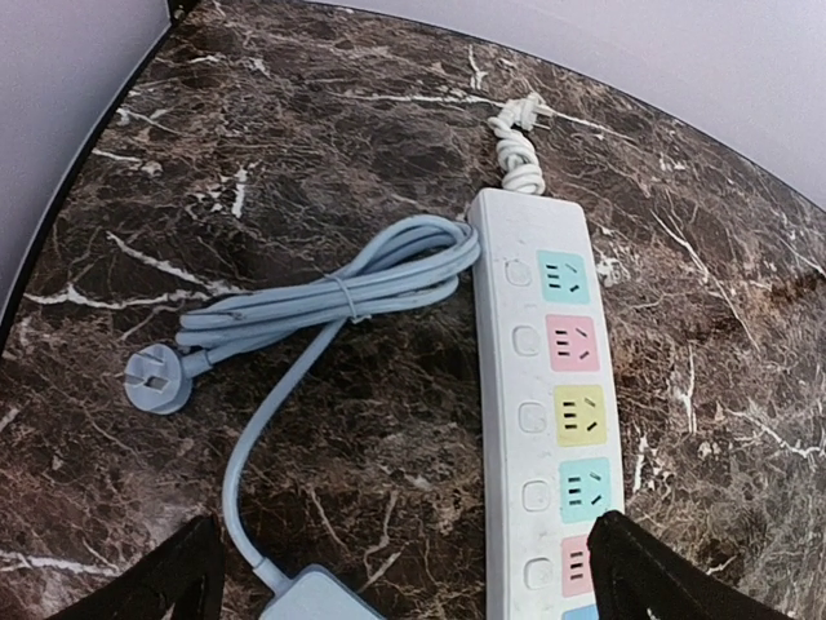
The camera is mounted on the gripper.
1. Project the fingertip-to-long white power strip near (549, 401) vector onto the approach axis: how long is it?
about 126 millimetres
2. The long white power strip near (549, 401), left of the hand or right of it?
right
